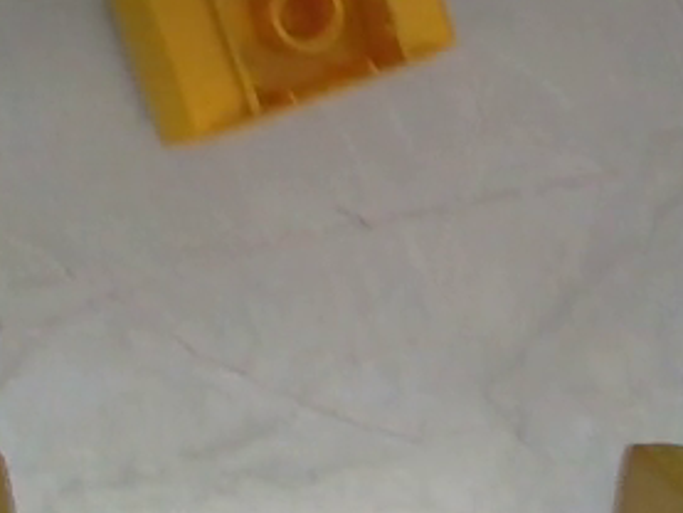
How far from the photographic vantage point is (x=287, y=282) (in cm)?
20.3

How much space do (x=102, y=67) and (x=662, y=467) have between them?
0.438 ft

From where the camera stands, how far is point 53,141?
0.184 m

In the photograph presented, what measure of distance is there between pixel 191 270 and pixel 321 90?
0.048 meters

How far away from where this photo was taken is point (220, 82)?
17.1 cm

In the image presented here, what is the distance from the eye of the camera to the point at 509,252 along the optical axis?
0.217 metres

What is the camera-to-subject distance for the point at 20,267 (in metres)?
0.187

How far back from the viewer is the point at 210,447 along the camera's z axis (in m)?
0.205

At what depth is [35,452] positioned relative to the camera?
0.195 metres

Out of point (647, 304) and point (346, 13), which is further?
point (647, 304)

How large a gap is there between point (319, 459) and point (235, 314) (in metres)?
0.037

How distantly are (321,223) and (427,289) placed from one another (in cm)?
2.8

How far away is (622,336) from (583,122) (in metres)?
0.051

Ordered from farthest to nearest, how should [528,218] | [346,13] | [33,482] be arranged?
[528,218]
[33,482]
[346,13]

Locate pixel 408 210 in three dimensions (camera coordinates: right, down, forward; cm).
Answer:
(1.4, -1.0, 20.8)

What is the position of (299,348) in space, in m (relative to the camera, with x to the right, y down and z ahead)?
(-0.009, 0.019, 0.207)

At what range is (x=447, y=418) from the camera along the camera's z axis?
0.220 metres

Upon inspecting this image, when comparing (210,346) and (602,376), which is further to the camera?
(602,376)

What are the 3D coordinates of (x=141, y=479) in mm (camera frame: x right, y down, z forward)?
(-41, 45, 202)

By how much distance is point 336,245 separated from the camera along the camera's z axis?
20.5 cm

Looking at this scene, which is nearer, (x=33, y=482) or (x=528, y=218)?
(x=33, y=482)

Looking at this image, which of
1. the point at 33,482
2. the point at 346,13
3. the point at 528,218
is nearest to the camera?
the point at 346,13
